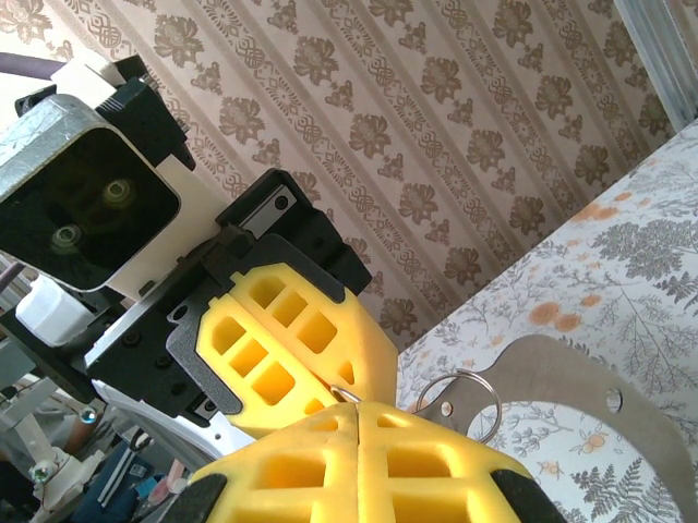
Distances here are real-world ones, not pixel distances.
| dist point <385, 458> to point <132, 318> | 11 cm |
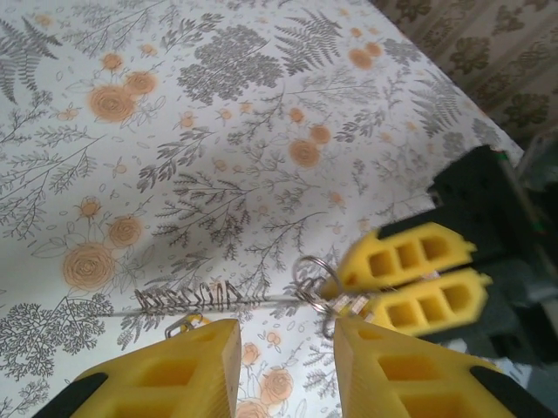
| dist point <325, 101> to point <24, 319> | 41 cm |
